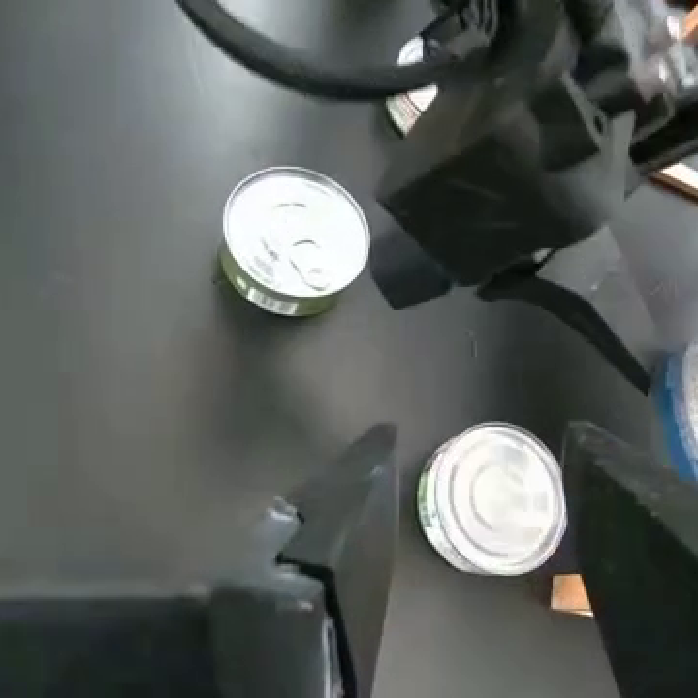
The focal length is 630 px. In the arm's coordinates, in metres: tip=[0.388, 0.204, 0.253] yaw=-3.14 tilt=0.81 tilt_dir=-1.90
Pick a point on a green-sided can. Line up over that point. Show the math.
Green-sided can: at (489, 503)
Where the gripper would land: (290, 556)
Offset right in the picture ≈ 0.104 m
Offset up in the picture ≈ 0.031 m
Picture right, in the arm's axes = (cos(yaw), sin(yaw)) = (cos(-3.14), sin(-3.14)) = (-1.000, -0.002)
Picture up, in the arm's axes = (-sin(yaw), cos(yaw)) = (0.002, -1.000)
Move = offset right × picture right + offset up × picture up = 0.104 × (-1.000, -0.002) + 0.031 × (0.002, -1.000) = (-0.104, -0.031) m
Goal = tip + move = (0.388, 0.204) + (-0.104, -0.031) = (0.284, 0.173) m
Length of the move = √((-0.104)² + (-0.031)²) = 0.109 m
Lined up already (within 0.02 m)? 0.109 ≥ 0.02, so no
